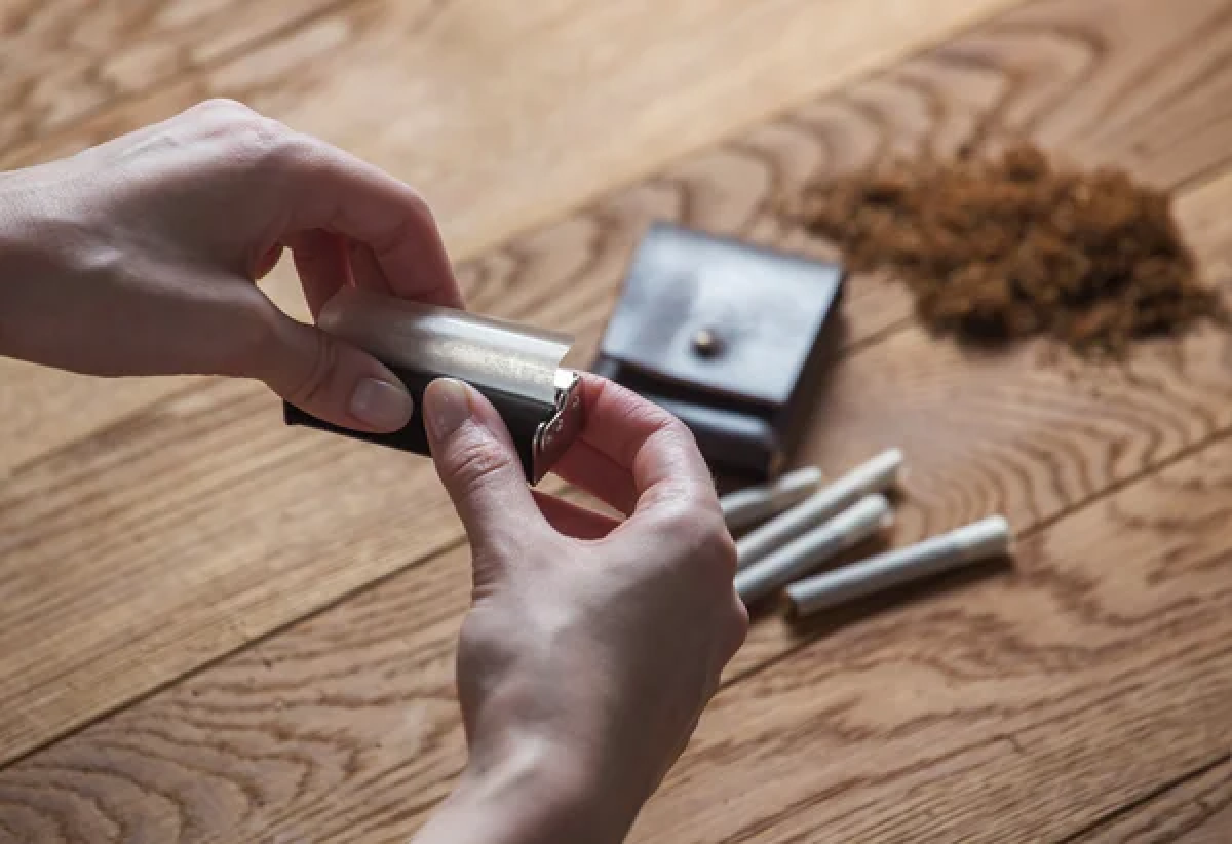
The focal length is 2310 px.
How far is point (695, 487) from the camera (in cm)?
57.8
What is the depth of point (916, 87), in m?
0.812
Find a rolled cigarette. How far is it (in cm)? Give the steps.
Position in the image: (902, 565)
Edges: (789, 602), (1009, 530)
Size in the image = √((1009 − 789)² + (602 − 530)²) = 231 px
True size ≈ 7.0 cm
Depth = focal length × true size / size in the image = 2310 × 7.0 / 231 = 70.0 cm
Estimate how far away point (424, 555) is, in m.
0.712
